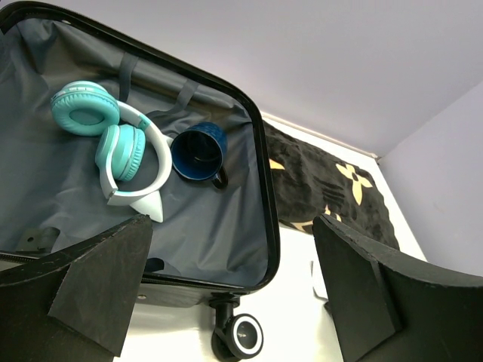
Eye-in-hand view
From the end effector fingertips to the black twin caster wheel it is 28.4 centimetres.
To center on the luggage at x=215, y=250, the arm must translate left.
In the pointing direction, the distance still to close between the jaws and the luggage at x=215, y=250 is 13.0 centimetres.
